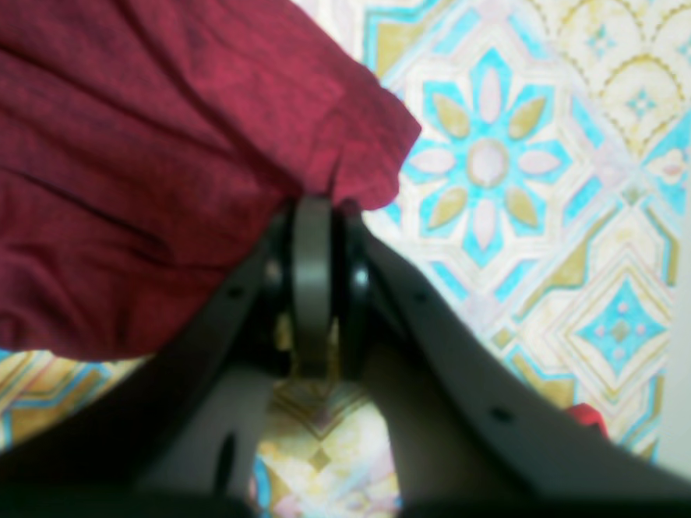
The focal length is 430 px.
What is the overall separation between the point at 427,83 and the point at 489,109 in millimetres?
25

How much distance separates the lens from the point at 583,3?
0.516 ft

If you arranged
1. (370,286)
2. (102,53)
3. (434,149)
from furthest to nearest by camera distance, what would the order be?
(434,149) → (102,53) → (370,286)

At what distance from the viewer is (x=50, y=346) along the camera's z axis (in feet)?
0.415

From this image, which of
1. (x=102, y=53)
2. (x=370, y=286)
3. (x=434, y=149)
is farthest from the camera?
(x=434, y=149)

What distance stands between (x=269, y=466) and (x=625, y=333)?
0.494ft

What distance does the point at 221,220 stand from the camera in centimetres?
13.1

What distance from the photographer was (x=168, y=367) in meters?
0.064

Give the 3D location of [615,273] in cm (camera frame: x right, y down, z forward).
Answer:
(10.6, 0.5, 17.4)

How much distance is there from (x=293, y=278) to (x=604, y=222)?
136 millimetres

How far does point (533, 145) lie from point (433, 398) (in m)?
0.126

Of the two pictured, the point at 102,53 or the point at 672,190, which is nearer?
the point at 102,53

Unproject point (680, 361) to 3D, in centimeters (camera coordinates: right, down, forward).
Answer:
(14.1, 4.3, 18.7)

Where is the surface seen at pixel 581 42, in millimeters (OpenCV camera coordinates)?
(86, -79, 159)

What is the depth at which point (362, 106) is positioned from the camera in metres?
0.131

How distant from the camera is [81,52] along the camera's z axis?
0.384 feet

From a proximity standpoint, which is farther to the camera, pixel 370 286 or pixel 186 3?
pixel 186 3

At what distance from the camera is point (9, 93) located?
0.114 metres

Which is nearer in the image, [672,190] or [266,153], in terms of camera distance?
[266,153]

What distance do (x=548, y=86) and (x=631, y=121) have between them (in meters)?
0.037

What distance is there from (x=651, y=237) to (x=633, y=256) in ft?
0.035

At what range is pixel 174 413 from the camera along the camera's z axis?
5.6 cm

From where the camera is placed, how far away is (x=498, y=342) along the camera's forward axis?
168mm
